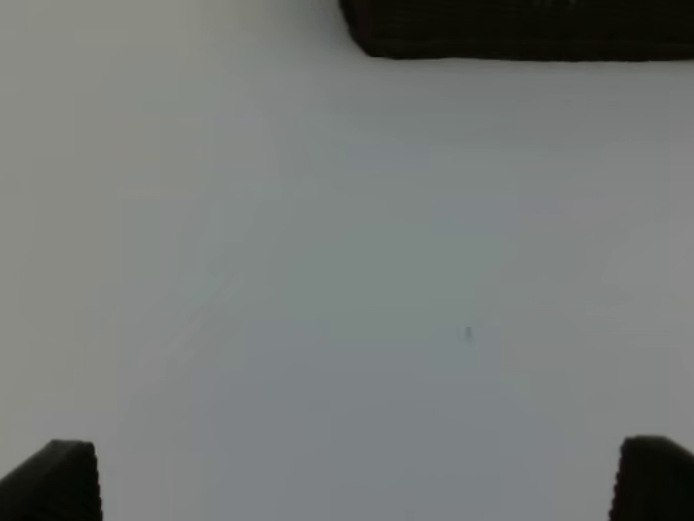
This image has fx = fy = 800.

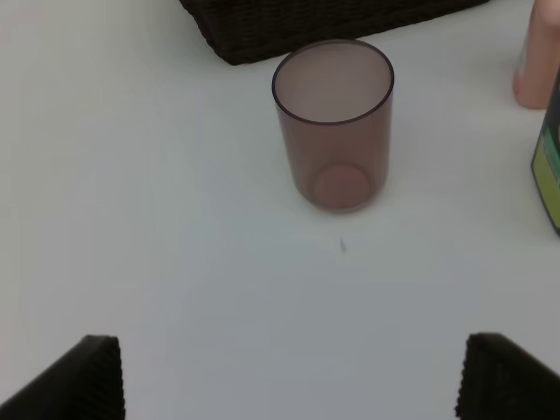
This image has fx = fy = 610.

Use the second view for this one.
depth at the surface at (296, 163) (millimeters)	368
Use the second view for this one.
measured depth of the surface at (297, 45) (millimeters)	480
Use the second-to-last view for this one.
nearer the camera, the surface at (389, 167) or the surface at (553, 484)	surface at (553, 484)
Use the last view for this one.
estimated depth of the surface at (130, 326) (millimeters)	366
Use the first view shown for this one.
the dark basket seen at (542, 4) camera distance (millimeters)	451
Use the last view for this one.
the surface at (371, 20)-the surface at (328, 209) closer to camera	surface at (328, 209)
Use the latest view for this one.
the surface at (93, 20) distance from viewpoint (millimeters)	531
